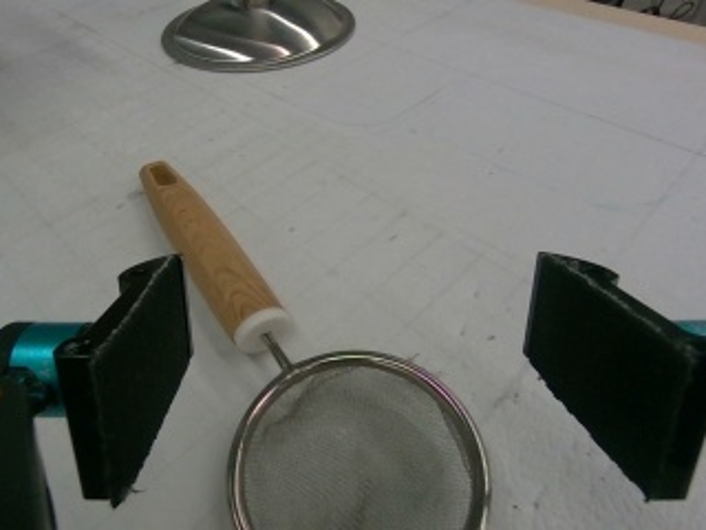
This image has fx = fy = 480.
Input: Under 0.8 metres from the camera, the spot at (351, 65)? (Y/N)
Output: Y
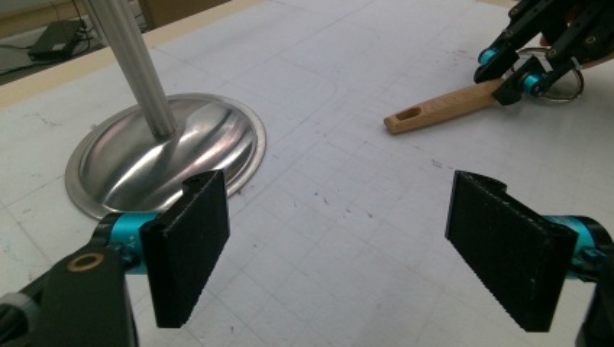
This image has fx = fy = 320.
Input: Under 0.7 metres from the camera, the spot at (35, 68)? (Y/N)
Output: N
